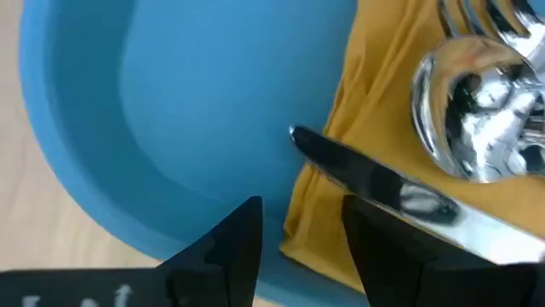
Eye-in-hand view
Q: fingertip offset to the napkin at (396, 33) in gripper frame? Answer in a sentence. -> To land the fingertips on the napkin, translate the gripper 0.035 metres to the right, 0.064 metres up and 0.016 metres forward.
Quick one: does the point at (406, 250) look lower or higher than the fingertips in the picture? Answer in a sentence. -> The point at (406, 250) is lower in the picture.
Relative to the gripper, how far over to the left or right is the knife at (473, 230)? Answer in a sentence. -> Lining my fingers up with the knife at (473, 230) takes a sideways move of 0.064 metres to the right.
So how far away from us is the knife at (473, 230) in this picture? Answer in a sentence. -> The distance from the camera to the knife at (473, 230) comes out to 0.102 metres.
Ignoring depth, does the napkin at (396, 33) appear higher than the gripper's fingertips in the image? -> Yes.
